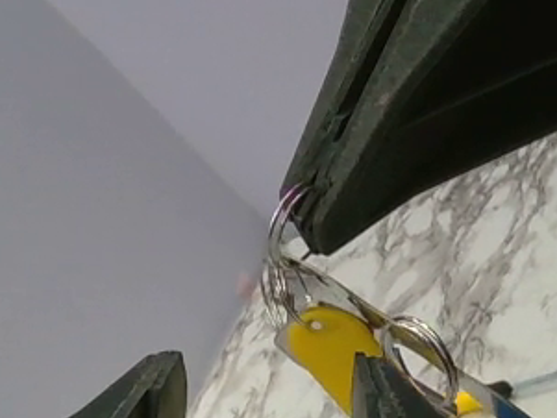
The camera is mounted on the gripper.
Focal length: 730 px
Could you estimate how far the surface at [256, 339] is from the camera? Measure in cm. A rough figure will do.
84

Checking: how far is the surface at [363, 363] from the surface at [256, 339]? Measure in cm. A rough figure will do.
72

Estimate depth: the surface at [359, 243]. Measure in cm. A rough figure will do.
84

How much distance lies between the surface at [195, 372] and the surface at [13, 78], point to point? Measure in cm. A rough figure will do.
40

